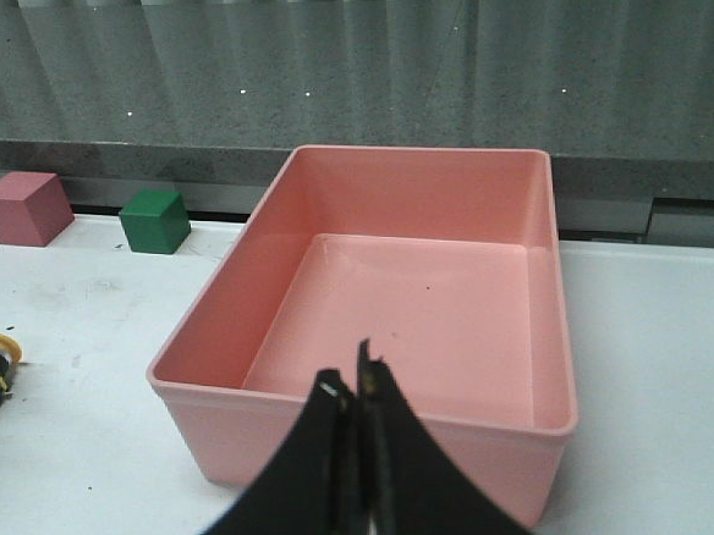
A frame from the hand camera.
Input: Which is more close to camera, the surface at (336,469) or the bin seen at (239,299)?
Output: The surface at (336,469) is closer to the camera.
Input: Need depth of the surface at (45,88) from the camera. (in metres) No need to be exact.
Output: 0.81 metres from the camera.
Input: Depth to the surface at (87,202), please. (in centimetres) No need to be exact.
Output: Roughly 71 centimetres from the viewpoint.
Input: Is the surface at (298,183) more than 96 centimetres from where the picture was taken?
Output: no
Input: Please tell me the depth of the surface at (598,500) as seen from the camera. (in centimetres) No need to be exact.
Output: About 38 centimetres from the camera.
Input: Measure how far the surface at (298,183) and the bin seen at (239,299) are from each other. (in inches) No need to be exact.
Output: Around 6 inches.
